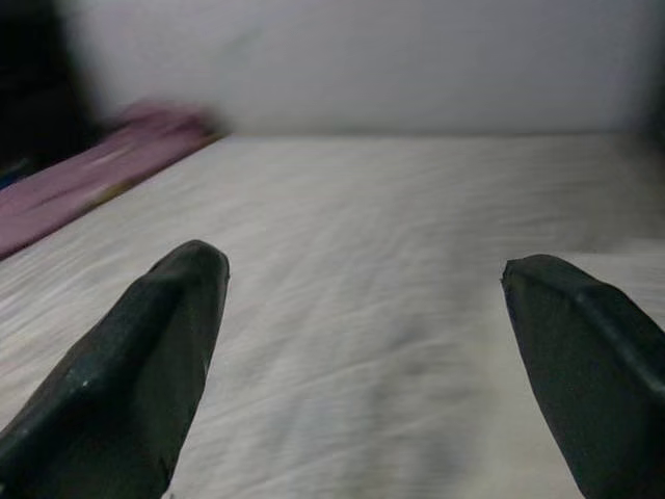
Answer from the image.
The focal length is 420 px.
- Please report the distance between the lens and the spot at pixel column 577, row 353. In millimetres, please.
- About 72 mm
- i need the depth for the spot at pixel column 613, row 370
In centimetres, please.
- About 6 cm
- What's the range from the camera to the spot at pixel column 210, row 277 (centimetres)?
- About 9 cm
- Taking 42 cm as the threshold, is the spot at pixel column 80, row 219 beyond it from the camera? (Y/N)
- Y
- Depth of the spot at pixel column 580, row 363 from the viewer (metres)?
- About 0.07 m
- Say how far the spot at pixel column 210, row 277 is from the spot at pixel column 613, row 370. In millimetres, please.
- About 73 mm
